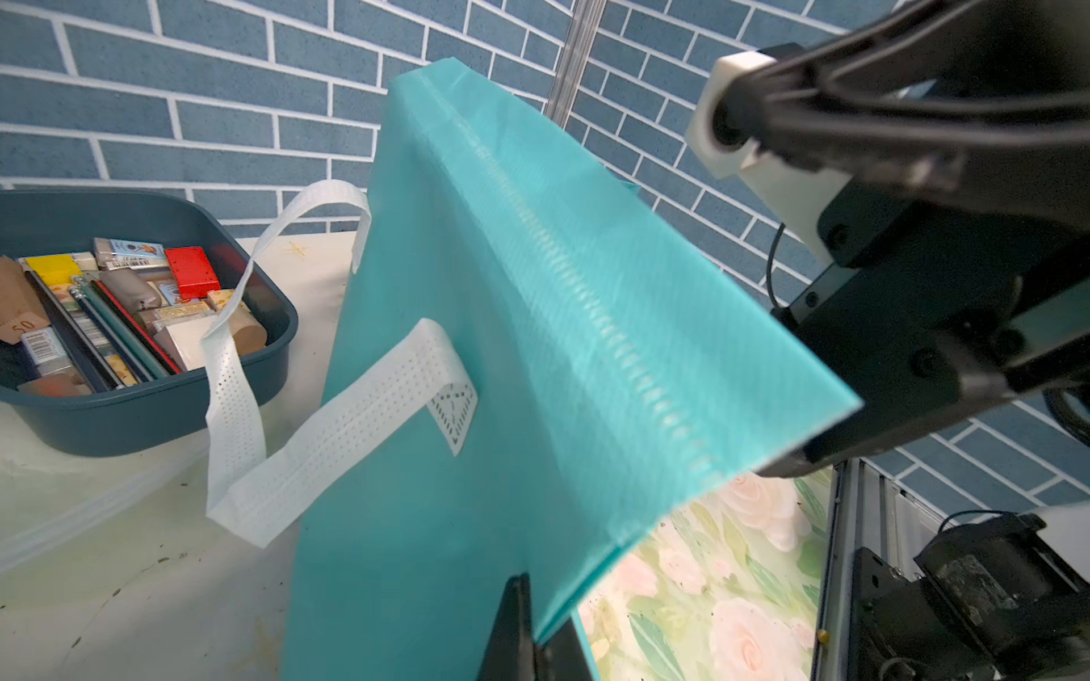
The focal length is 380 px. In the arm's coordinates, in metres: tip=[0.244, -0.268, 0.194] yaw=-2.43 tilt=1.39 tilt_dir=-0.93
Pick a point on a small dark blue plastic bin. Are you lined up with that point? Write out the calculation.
Small dark blue plastic bin: at (104, 424)
Spot straight below the gripper: (533, 581)
Error right in the image: about -0.219 m
Error up in the image: about 0.117 m
Image right, in the arm's axes = (cos(yaw), sin(yaw)) = (cos(-2.43), sin(-2.43)) = (-0.757, -0.653)
Image up, in the arm's axes = (-sin(yaw), cos(yaw)) = (0.653, -0.757)
Move = error right * image right + error up * image up = -0.219 * (-0.757, -0.653) + 0.117 * (0.653, -0.757) = (0.242, 0.054) m
New position = tip + move = (0.244, -0.268) + (0.242, 0.054) = (0.486, -0.214) m
Length of the move = sqrt(0.242^2 + 0.054^2) = 0.248 m
Lined up (within 0.02 m)? 0.248 >= 0.02, so no
